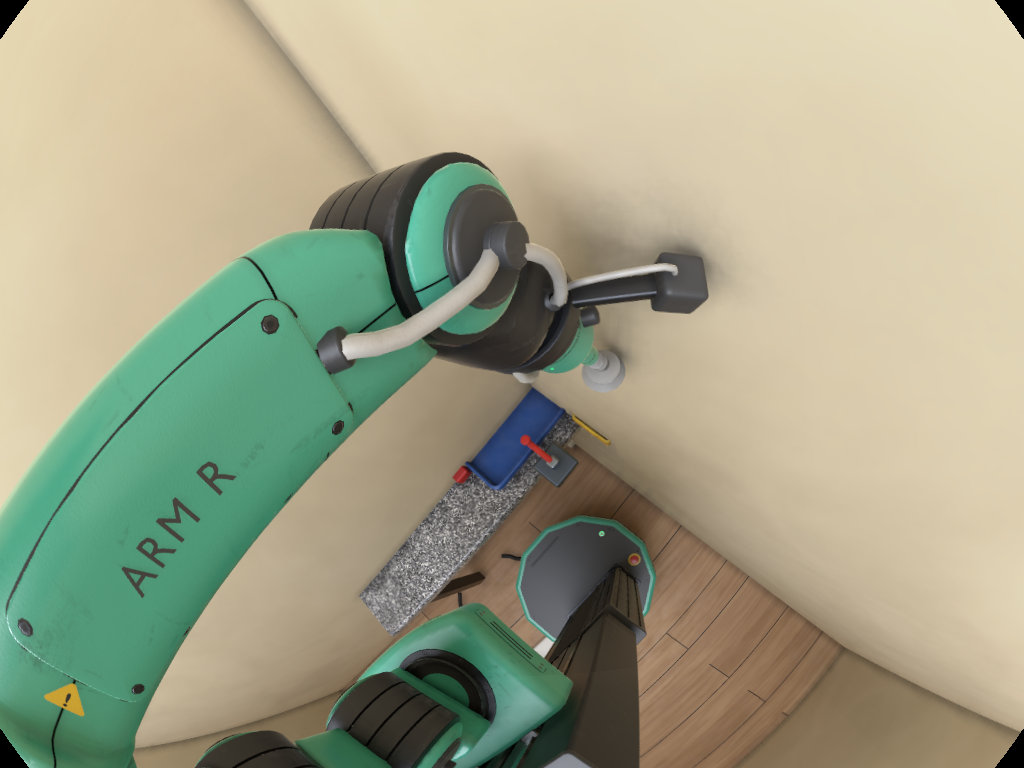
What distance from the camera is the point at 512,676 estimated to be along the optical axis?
318 mm

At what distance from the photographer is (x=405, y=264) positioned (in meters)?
0.096

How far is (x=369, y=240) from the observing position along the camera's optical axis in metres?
0.087

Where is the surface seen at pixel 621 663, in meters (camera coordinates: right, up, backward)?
(0.168, -0.429, -0.441)

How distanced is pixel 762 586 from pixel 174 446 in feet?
6.206

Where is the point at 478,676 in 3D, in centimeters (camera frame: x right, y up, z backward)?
(-3.7, -32.7, -32.5)

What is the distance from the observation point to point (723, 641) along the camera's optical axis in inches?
46.79

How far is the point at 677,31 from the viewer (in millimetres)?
71

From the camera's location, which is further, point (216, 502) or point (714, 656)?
point (714, 656)

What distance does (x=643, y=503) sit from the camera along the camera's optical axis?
1.538 meters

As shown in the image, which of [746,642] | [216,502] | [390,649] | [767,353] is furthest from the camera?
[746,642]

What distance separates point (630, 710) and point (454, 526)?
74.9 cm

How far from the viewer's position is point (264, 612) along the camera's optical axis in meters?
0.655

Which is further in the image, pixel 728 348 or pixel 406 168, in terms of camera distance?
pixel 728 348

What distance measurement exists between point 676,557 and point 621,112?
1698 millimetres

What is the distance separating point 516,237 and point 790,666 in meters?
2.077

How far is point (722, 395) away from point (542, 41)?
271 mm

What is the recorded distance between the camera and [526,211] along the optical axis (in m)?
0.249

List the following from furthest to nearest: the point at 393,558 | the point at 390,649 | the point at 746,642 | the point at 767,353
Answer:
the point at 746,642 → the point at 393,558 → the point at 390,649 → the point at 767,353

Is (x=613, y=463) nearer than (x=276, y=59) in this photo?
No

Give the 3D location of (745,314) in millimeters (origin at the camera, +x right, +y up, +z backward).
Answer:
(127, 38, -172)

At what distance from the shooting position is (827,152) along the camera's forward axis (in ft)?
0.229

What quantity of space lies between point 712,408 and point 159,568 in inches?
14.25
